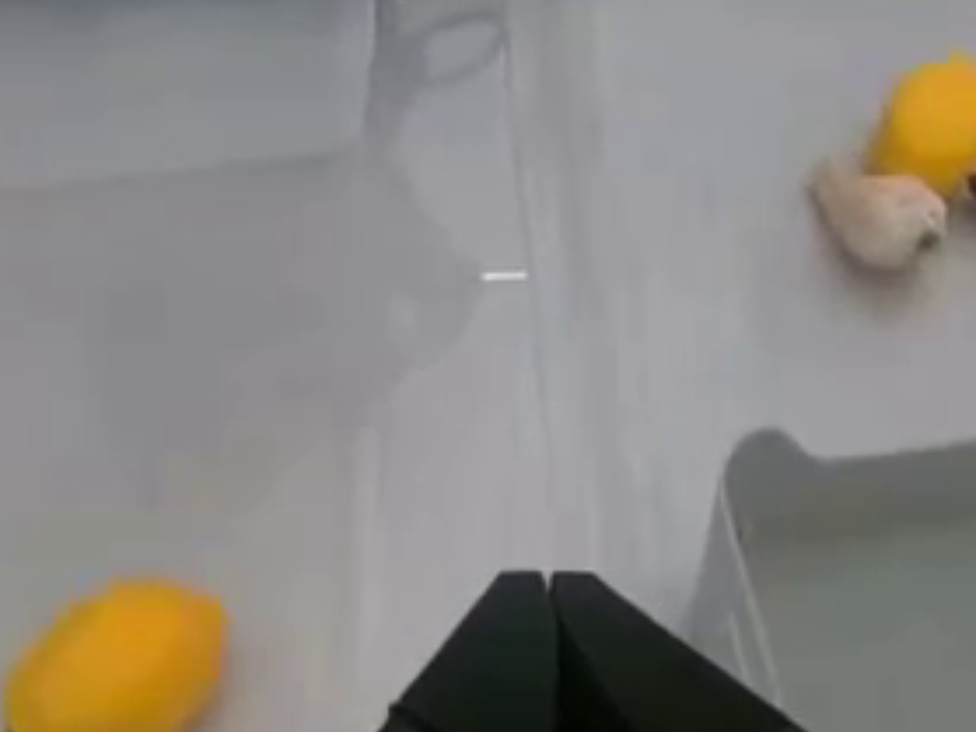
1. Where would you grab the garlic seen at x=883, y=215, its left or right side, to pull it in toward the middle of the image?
left
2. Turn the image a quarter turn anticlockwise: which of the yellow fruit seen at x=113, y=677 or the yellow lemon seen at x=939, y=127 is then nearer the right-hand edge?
the yellow fruit
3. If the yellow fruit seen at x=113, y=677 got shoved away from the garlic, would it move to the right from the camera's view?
no
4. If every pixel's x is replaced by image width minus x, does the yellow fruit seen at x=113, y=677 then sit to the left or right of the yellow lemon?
right
